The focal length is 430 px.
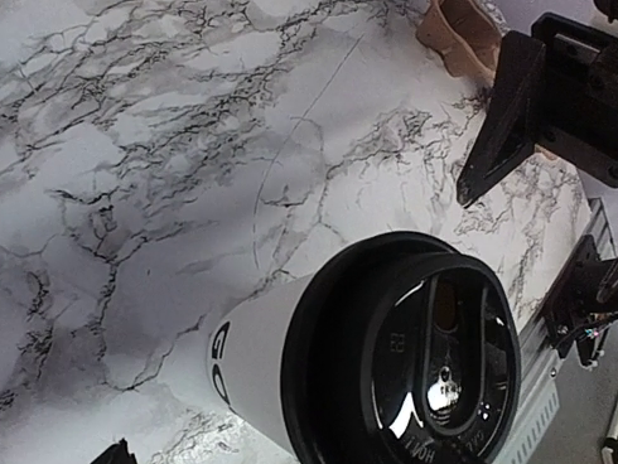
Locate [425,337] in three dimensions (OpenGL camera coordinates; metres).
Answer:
(0.032, -0.028, -0.111)

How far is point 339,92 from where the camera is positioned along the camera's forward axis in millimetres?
288

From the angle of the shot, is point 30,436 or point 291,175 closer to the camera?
point 30,436

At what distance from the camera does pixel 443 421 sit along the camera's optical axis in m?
0.112

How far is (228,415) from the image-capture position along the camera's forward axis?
20.0cm

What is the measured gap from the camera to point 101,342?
175 millimetres

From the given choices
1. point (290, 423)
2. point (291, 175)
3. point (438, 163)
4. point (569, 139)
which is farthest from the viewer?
point (438, 163)

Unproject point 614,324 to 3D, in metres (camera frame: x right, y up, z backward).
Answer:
(0.470, -0.135, -0.528)

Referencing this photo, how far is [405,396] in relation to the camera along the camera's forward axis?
0.105 metres

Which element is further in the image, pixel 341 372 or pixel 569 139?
pixel 569 139

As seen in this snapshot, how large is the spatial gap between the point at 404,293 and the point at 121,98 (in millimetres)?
177

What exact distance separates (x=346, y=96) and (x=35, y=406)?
0.876 feet

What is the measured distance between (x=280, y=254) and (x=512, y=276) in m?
0.243

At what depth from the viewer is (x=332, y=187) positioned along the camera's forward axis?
266 mm

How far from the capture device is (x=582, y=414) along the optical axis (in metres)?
0.424

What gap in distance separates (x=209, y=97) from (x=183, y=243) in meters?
0.087

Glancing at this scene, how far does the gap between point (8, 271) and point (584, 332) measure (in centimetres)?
54.6

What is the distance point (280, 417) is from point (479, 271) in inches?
2.88

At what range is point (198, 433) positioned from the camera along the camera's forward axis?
0.622 ft

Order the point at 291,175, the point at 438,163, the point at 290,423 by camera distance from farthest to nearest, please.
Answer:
the point at 438,163
the point at 291,175
the point at 290,423

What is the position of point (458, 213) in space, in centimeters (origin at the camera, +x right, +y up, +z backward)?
(12.2, 1.5, -33.3)

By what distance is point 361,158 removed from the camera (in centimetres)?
28.5
